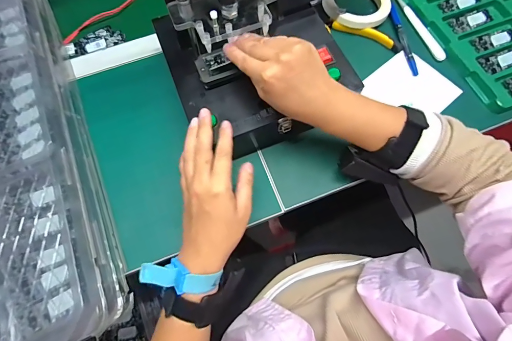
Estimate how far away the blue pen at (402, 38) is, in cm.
48.0
